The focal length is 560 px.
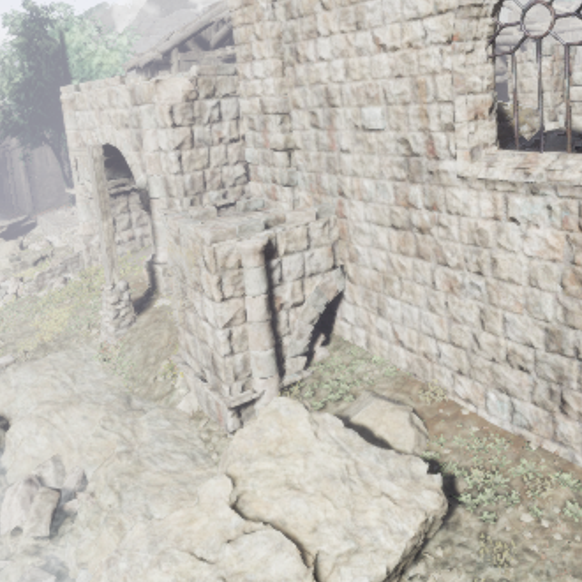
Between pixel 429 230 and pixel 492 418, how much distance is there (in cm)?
291

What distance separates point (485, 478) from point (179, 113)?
10750 mm

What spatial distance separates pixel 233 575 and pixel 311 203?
6709 millimetres

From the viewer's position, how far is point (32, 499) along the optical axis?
33.7 feet

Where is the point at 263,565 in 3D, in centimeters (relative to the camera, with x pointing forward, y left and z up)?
(642, 31, -275)

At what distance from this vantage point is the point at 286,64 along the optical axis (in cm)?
1045

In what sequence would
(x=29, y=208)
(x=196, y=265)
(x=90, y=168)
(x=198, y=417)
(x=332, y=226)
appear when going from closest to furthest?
(x=196, y=265), (x=332, y=226), (x=198, y=417), (x=90, y=168), (x=29, y=208)

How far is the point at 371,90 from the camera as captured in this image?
901 cm

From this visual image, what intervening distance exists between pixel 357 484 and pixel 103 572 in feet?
9.76

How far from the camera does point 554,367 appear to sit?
26.0ft

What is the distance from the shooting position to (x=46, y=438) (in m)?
11.6

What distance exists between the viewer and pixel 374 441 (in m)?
8.97

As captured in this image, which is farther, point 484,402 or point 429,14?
point 484,402

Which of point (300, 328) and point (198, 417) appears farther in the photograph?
point (198, 417)

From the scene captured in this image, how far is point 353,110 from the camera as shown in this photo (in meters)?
9.46

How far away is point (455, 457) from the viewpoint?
8714 millimetres

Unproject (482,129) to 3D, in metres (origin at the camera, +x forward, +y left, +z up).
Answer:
(7.93, -2.73, 2.34)

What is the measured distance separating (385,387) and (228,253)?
139 inches

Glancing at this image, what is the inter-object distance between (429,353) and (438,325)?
0.58 meters

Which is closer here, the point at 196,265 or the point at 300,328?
the point at 196,265

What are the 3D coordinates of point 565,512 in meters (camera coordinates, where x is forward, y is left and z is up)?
(7.53, -3.26, -2.55)

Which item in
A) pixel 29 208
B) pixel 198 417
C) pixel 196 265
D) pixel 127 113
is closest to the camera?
pixel 196 265

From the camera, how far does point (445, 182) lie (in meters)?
8.47
